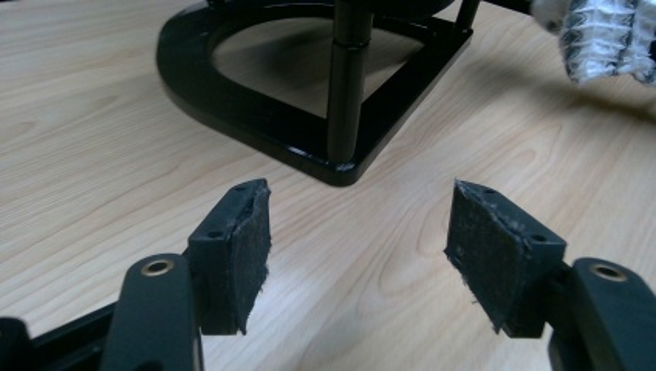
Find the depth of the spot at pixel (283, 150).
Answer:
Roughly 19.0cm
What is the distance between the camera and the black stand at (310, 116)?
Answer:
Roughly 20.8cm
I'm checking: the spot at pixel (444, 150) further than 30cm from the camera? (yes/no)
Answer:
No
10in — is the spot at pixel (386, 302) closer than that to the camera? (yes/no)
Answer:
Yes
